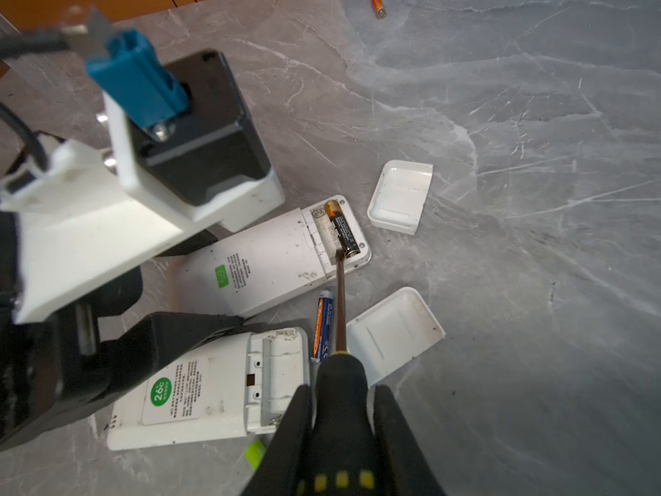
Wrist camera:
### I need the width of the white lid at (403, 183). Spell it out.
four centimetres

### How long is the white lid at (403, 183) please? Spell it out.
five centimetres

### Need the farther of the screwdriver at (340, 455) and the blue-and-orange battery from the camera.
the blue-and-orange battery

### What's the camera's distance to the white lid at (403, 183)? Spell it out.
twenty-one centimetres

